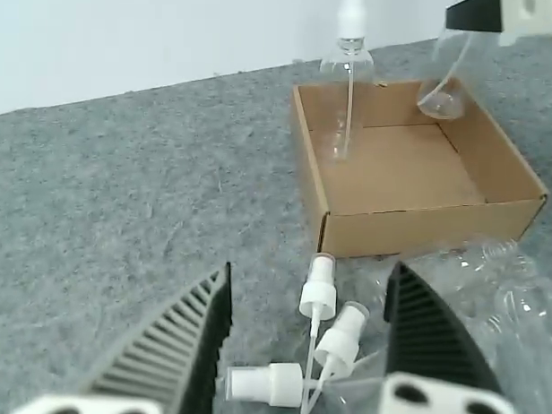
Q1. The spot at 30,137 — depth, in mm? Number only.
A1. 432

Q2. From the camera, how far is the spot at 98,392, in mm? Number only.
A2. 77

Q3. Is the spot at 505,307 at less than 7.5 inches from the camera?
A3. No

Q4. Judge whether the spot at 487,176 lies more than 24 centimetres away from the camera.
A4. Yes

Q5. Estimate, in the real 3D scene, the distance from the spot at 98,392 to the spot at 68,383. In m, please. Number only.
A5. 0.23

